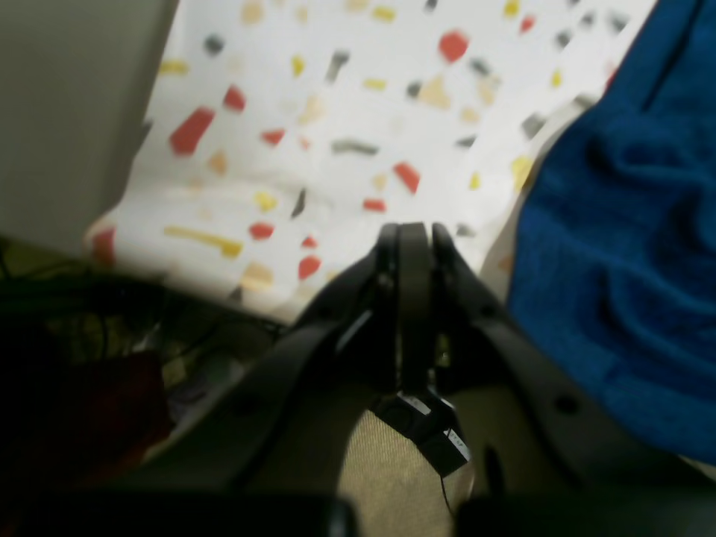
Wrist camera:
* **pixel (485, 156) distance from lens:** 16.7 centimeters
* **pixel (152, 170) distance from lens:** 16.9 centimeters
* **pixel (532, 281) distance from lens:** 15.6 centimeters
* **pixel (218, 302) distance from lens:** 15.8 centimeters
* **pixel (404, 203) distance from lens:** 17.0 centimeters
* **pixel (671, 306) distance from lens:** 14.9 centimeters
